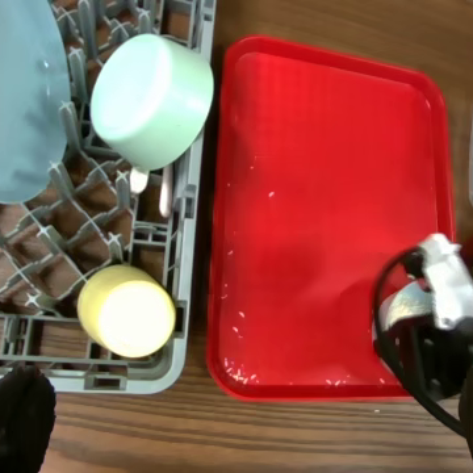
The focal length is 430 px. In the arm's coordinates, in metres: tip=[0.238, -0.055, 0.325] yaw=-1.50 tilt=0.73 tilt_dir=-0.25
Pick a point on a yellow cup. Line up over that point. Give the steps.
Yellow cup: pixel (126, 306)
Going straight down, the gripper lands at: (168, 353)
Gap right in the picture ≈ -0.032 m
Gap up in the picture ≈ 0.032 m
Picture right, in the arm's axes = (cos(yaw), sin(yaw)) = (cos(-1.50), sin(-1.50)) = (0.071, -0.997)
Picture up, in the arm's axes = (-sin(yaw), cos(yaw)) = (0.997, 0.071)
Move = gap right × picture right + gap up × picture up = -0.032 × (0.071, -0.997) + 0.032 × (0.997, 0.071) = (0.030, 0.034) m
Goal = tip + move = (0.238, -0.055) + (0.030, 0.034) = (0.268, -0.021) m
Distance to move = √(0.030² + 0.034²) = 0.045 m
Lined up before moving (within 0.02 m)? 0.045 ≥ 0.02, so no
